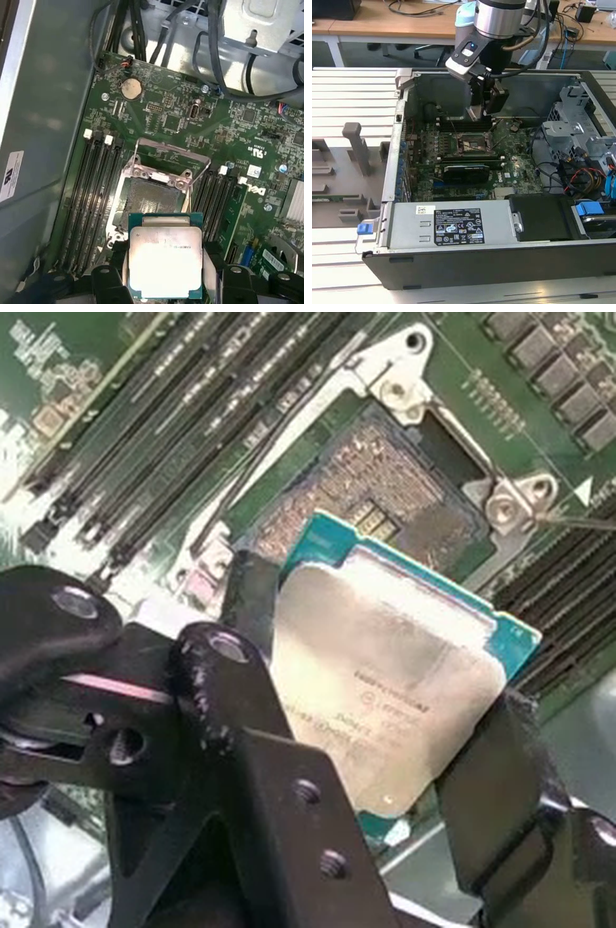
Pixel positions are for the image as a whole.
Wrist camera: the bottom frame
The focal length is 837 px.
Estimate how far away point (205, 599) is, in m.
0.259
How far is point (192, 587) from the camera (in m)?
0.257
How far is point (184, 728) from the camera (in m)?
0.103
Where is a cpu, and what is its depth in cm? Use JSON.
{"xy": [388, 697], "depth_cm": 14.4}
